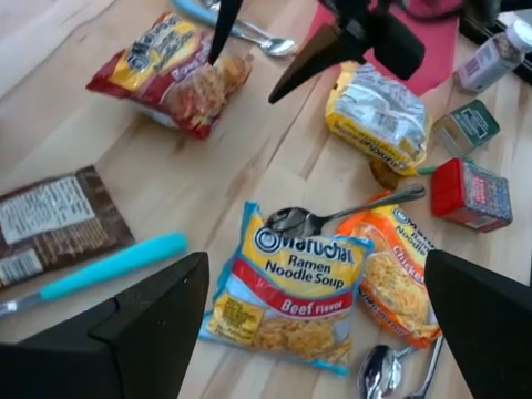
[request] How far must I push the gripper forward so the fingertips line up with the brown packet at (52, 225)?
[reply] Roughly 152 mm
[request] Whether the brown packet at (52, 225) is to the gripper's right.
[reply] No
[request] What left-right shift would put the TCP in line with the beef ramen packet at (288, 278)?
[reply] 8 mm to the left
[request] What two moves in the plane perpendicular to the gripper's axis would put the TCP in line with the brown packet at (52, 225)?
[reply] 188 mm to the left; 54 mm down
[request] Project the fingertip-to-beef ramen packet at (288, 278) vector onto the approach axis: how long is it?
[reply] Roughly 141 mm
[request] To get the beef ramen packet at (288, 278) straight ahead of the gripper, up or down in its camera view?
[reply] Down
